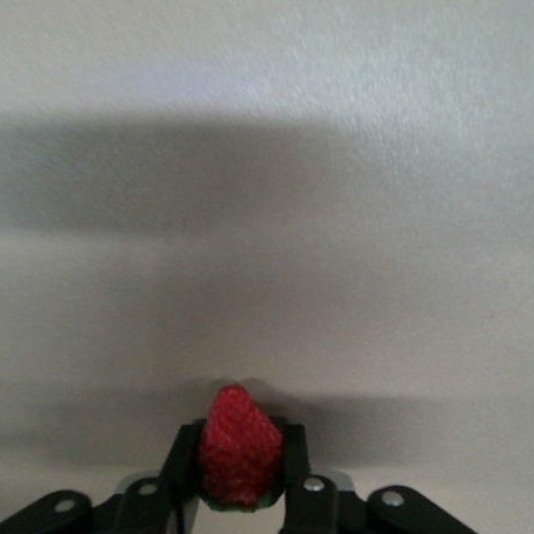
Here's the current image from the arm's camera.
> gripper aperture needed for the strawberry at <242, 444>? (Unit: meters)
It's about 0.03 m across.
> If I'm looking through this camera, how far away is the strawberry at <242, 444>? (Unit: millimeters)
Roughly 137 mm from the viewpoint.
